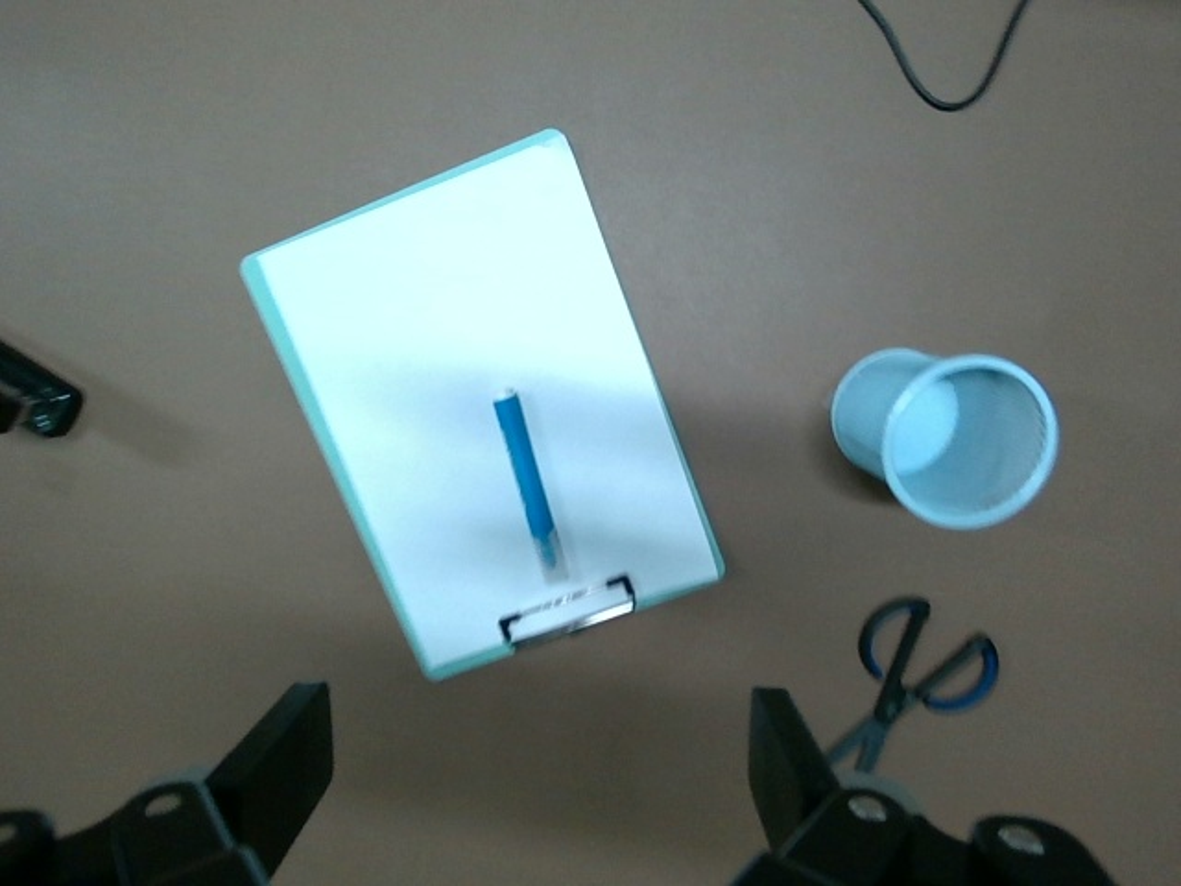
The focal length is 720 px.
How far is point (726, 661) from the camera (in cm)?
49.4
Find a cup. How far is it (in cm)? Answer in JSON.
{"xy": [956, 432], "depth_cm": 44.3}
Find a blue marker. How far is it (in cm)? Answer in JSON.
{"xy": [510, 416], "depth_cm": 45.3}
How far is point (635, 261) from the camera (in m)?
0.448
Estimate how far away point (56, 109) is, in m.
0.441
